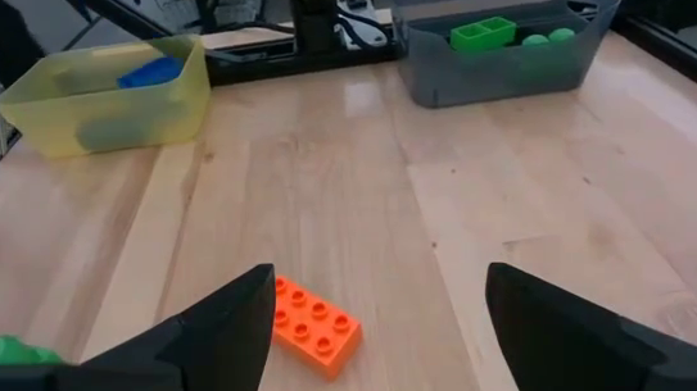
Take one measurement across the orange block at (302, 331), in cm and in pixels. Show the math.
Real span ≈ 3.3 cm
Edges: (290, 350), (325, 301)
Span in the image = √((325 − 290)² + (350 − 301)²) = 60 px
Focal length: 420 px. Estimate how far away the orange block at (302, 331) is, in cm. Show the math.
Depth = focal length × real span / span in the image = 420 × 3.3 / 60 = 23.1 cm
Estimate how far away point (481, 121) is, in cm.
38.9
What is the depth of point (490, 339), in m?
0.233
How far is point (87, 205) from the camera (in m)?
0.362
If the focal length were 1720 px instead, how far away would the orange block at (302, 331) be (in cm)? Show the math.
Depth = focal length × real span / span in the image = 1720 × 3.3 / 60 = 94.6 cm
